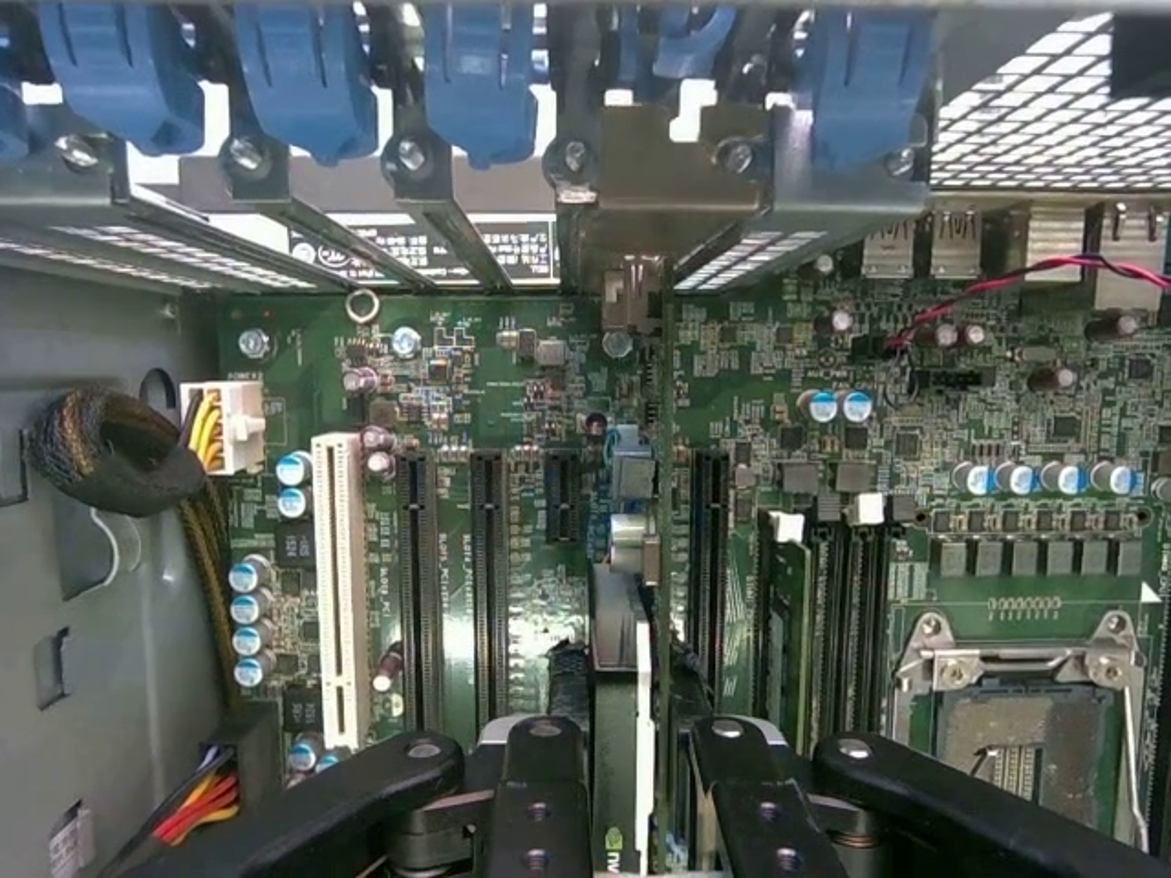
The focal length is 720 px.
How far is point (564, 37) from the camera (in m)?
0.082
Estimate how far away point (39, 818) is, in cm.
14.2
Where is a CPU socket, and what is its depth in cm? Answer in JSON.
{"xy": [1016, 697], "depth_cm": 21.2}
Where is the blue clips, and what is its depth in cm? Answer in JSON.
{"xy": [480, 74], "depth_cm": 7.4}
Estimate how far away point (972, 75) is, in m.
0.099
